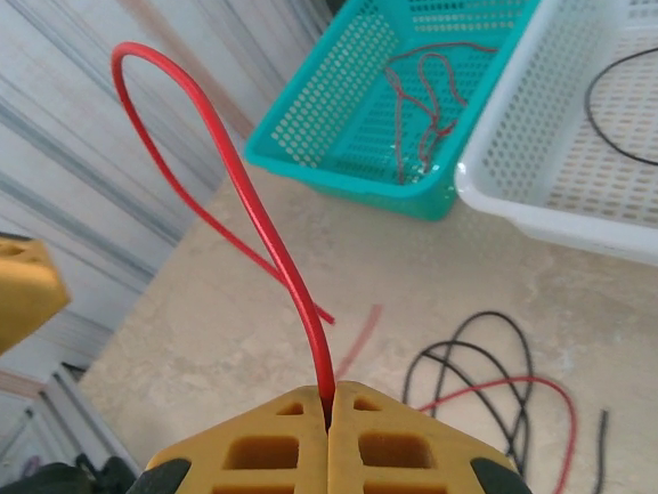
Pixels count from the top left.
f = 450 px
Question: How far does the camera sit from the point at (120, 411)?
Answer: Roughly 565 millimetres

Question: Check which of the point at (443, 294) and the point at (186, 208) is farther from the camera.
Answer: The point at (186, 208)

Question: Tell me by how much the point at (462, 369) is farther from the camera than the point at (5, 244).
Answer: Roughly 199 millimetres

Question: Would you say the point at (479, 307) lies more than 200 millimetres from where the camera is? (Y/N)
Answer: Y

